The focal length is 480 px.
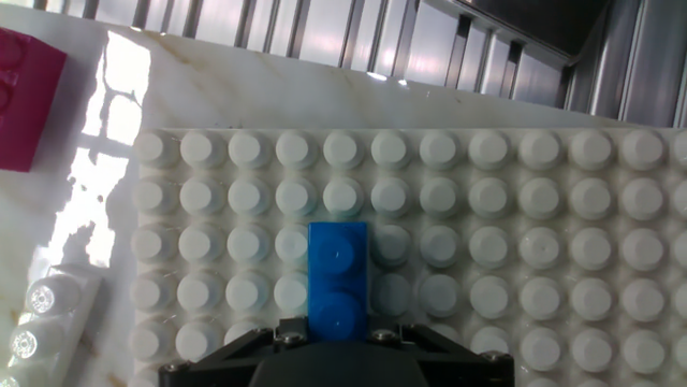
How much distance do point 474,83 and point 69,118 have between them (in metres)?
0.305

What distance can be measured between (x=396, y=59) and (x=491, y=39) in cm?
7.1

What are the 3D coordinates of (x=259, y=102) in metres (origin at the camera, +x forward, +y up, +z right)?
(0.362, 0.064, -0.065)

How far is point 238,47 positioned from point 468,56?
172mm

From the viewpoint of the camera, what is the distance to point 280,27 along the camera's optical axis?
1.204ft

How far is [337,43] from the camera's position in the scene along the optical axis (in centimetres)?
36.5

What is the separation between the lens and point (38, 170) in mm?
367

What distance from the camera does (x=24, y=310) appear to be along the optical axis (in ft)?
1.181

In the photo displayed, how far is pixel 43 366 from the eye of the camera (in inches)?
13.08

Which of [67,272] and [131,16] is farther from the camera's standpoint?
[131,16]

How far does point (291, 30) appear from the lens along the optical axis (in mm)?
366

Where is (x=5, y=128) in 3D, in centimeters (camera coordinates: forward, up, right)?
(33.3, 4.2, -23.4)

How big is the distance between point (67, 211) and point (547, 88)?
14.47 inches

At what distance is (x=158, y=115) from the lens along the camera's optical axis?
36.5 cm

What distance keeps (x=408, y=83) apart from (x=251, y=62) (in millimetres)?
118

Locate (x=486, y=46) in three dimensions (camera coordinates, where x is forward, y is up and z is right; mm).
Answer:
(360, 105, 104)

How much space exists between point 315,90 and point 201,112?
8.7 cm

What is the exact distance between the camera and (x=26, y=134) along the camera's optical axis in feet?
1.159

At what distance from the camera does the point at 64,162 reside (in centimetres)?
36.6
